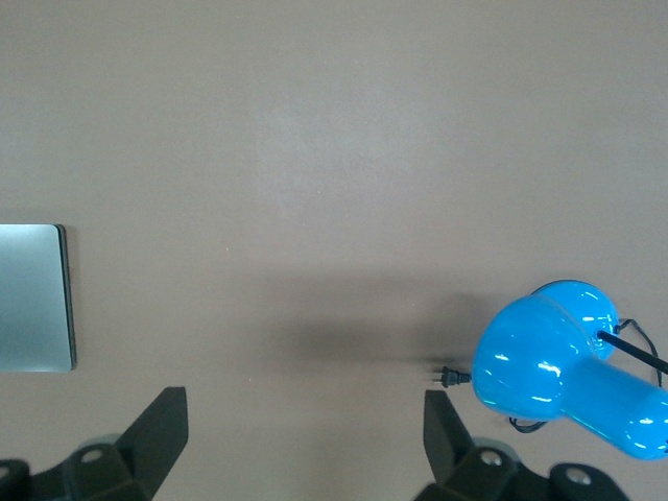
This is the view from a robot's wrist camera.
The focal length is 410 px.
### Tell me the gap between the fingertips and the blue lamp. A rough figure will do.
Around 238 millimetres.

